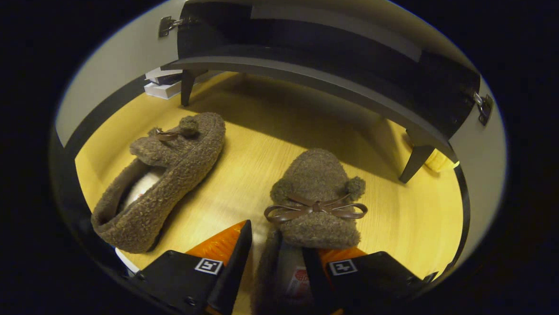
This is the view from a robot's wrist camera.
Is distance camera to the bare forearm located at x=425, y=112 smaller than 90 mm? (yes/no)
There isn't a bare forearm in this view.
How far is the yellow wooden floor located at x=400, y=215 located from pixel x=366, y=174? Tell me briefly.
Just about 101 mm.
